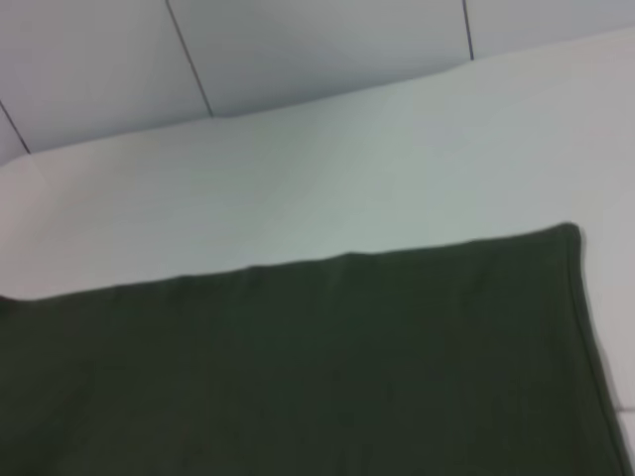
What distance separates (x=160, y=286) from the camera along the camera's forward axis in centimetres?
54.5

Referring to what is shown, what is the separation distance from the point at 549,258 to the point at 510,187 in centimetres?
11.3

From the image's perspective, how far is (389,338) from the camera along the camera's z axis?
39.7 cm

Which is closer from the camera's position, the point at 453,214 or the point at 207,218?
the point at 453,214

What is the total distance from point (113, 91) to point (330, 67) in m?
0.365

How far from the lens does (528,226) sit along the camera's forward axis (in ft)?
1.521

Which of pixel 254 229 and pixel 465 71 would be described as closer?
pixel 254 229

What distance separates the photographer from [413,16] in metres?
0.792

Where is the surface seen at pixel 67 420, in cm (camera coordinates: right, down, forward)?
(-17.6, 12.5, 41.9)

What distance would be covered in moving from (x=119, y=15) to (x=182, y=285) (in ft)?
1.785

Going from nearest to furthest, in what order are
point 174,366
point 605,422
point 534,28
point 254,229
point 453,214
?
point 605,422 < point 174,366 < point 453,214 < point 254,229 < point 534,28

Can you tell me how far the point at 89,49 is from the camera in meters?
0.938

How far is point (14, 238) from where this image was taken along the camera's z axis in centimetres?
75.0

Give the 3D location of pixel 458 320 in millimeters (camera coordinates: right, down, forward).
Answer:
(88, 52, 392)

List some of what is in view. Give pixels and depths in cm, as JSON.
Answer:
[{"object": "shirt", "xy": [299, 377], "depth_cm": 38.9}]

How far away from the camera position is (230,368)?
41.7 cm

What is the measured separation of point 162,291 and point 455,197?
0.273m

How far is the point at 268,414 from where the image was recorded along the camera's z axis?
0.369 metres
